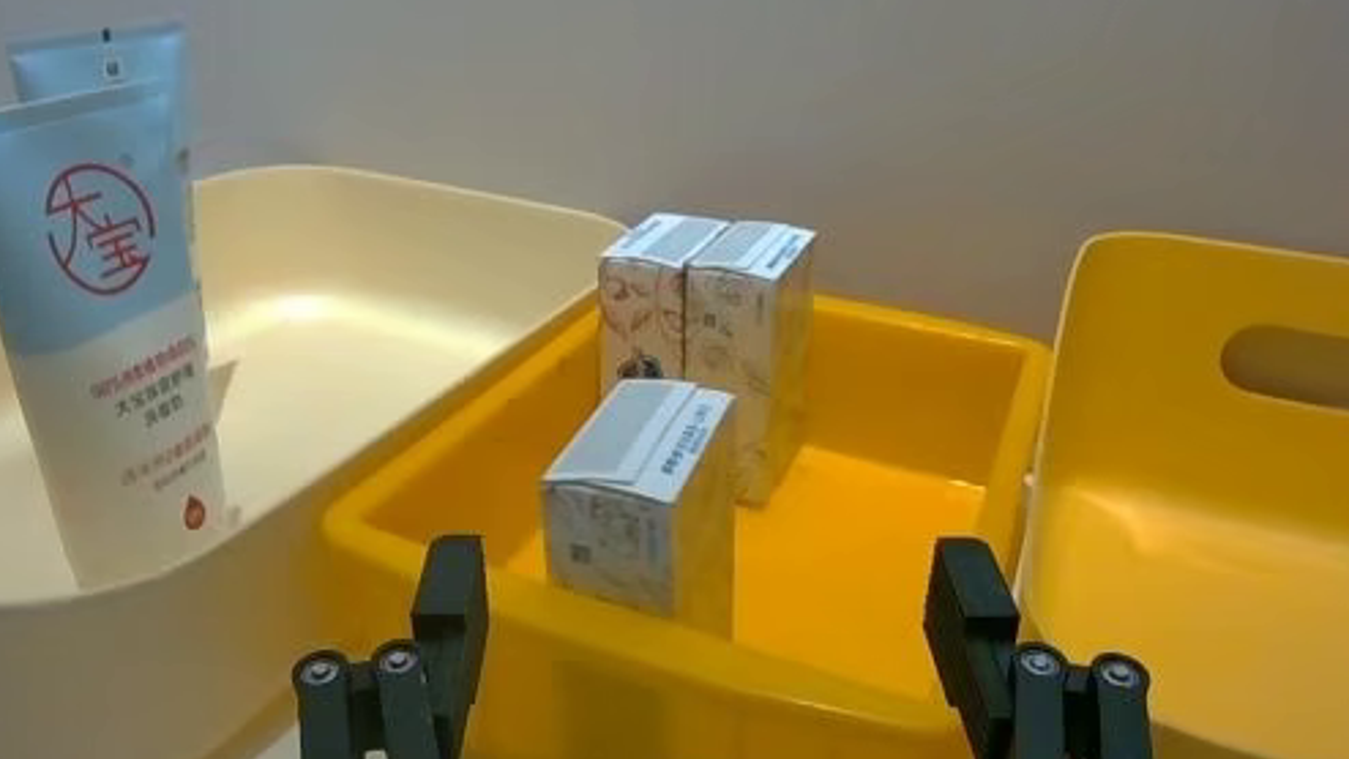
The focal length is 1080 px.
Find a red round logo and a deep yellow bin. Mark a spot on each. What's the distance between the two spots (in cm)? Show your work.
Red round logo: pixel (102, 211), depth ~ 30.9 cm
Deep yellow bin: pixel (604, 697), depth ~ 27.3 cm
Difference in the image plane ~ 19.5 cm
Depth difference = 30.9 - 27.3 = 3.6 cm
Total distance = sqrt(difference in the image plane**2 + depth difference**2) = sqrt(19.5**2 + 3.6**2) = 19.8 cm
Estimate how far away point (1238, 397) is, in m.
0.426
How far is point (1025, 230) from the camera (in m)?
0.450
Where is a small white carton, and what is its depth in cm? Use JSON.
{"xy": [634, 492], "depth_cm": 25.9}
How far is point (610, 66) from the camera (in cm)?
50.5
